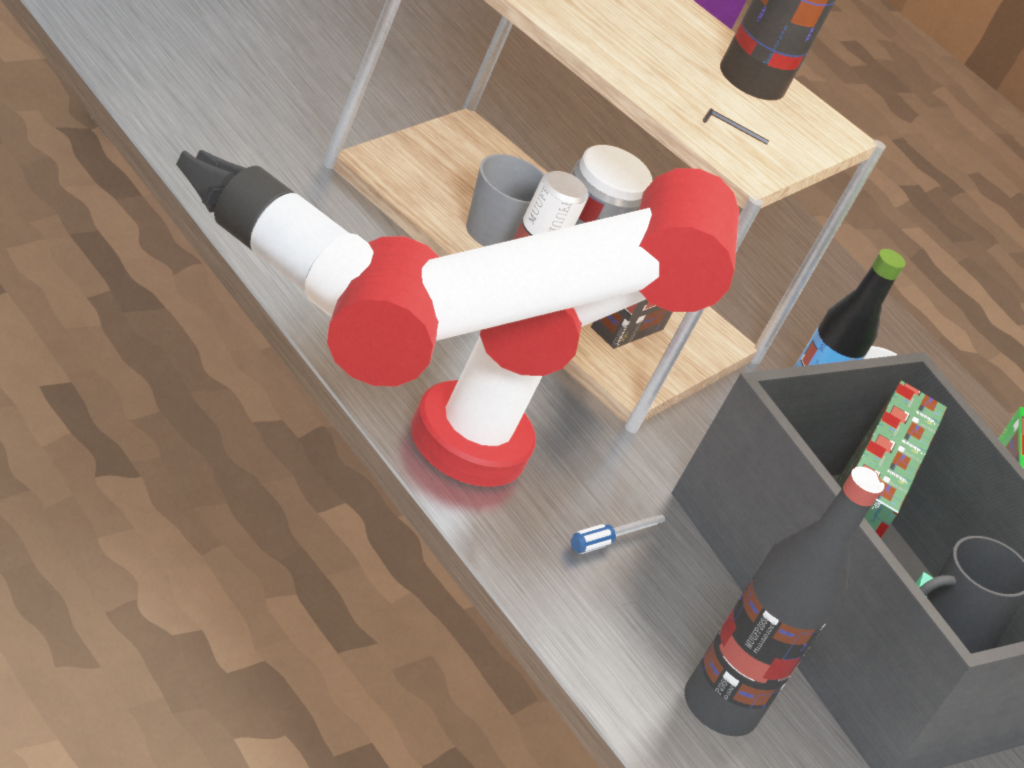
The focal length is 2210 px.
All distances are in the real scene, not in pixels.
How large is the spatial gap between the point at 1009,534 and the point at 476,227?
26.08 inches

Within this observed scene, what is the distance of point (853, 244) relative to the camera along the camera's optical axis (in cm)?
399.1

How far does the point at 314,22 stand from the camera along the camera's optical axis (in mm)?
2691

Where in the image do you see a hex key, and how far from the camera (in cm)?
[734,125], 222.4 cm

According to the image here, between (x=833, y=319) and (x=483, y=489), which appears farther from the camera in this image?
(x=833, y=319)

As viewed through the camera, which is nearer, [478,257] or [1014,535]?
[478,257]

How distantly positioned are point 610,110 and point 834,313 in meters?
0.56

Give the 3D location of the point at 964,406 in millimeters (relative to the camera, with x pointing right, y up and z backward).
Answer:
(465, -23, -2267)

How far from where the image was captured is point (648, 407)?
7.527 feet

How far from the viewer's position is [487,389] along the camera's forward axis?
2.11m

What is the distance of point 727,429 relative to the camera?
2.19 m

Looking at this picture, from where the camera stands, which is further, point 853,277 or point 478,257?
point 853,277

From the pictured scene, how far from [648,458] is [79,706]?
2.485ft

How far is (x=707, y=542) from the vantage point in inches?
87.61

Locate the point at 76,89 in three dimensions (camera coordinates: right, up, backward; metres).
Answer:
(-0.482, 0.326, -2.440)

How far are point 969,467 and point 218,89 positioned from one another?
938 mm

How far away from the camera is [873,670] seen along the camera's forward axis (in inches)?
80.79

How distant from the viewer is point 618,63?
7.340 feet

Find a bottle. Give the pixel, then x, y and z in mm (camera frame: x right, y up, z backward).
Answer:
[779, 615], at (235, -203, -1935)
